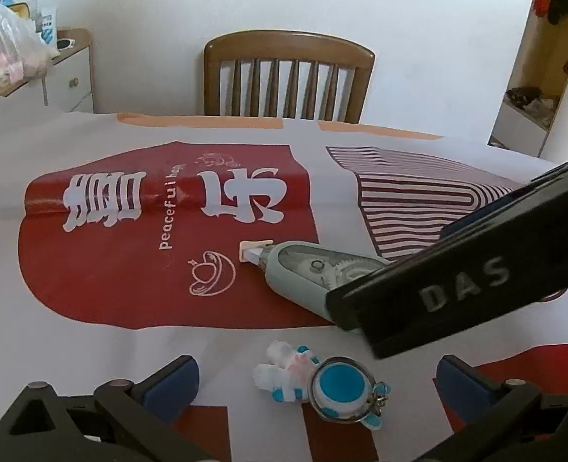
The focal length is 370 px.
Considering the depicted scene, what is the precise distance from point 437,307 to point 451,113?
119.4cm

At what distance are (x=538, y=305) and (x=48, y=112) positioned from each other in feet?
1.79

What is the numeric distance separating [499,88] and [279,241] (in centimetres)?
118.5

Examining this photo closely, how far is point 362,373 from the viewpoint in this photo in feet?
0.47

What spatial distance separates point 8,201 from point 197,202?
0.16 meters

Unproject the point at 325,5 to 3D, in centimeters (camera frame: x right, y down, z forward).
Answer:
(9.3, -59.8, 85.8)

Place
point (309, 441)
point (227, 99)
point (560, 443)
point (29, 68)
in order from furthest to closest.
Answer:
point (227, 99)
point (29, 68)
point (309, 441)
point (560, 443)

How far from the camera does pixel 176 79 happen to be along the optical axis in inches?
36.60

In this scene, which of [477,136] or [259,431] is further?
[477,136]

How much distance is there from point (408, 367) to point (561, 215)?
12.5 cm

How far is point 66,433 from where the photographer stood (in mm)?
63

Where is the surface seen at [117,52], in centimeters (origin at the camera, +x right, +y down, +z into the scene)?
(-45.1, -48.4, 85.3)

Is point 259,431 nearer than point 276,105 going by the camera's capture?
Yes

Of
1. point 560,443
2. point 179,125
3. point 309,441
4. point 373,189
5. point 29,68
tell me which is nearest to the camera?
point 560,443

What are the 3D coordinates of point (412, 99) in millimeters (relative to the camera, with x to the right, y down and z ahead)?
(380, -409, 1048)

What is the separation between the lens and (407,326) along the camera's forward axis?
0.284 ft

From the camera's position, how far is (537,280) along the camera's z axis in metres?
0.07

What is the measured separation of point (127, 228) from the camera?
229 millimetres

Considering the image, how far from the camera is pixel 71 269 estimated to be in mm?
197

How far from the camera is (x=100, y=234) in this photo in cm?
22.2

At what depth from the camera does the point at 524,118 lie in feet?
7.36

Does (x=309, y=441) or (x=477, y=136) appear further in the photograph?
(x=477, y=136)

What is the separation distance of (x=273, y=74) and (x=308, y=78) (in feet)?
0.33
